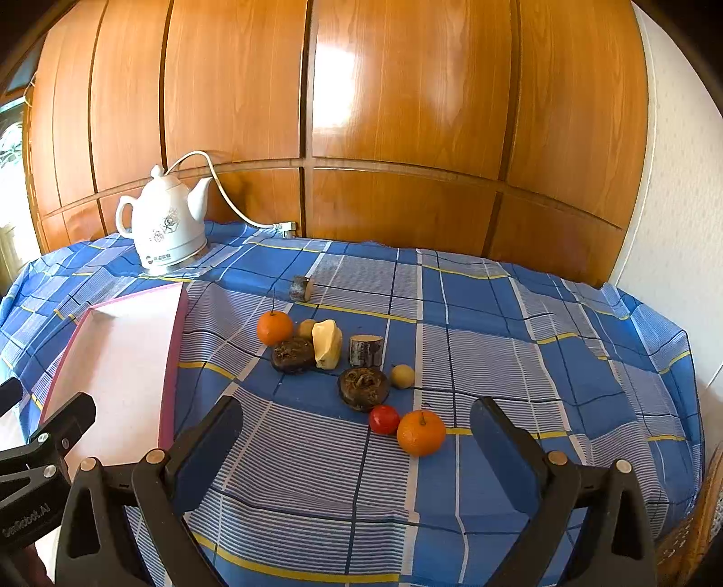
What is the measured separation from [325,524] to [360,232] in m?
0.511

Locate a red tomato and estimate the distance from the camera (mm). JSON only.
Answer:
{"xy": [384, 419], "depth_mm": 217}

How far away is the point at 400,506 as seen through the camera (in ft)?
0.557

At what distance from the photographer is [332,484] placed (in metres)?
0.184

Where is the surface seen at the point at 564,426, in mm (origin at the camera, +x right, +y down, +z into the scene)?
(220, 117, 215)

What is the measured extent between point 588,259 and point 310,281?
628mm

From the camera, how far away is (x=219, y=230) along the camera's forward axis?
56.5 centimetres

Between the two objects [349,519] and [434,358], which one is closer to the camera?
[349,519]

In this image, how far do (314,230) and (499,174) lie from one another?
39.5cm

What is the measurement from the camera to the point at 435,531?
13.6 cm

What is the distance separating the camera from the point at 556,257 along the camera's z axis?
498 mm

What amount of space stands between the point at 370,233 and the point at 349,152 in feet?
0.559

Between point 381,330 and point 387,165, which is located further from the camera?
point 387,165

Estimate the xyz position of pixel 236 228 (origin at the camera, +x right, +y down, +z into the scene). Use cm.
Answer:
(-27.1, -19.7, 56.7)

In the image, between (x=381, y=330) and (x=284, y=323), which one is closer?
(x=284, y=323)

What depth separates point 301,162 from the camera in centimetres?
48.4

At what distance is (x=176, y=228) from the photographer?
394 millimetres

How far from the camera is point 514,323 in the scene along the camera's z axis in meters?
0.361
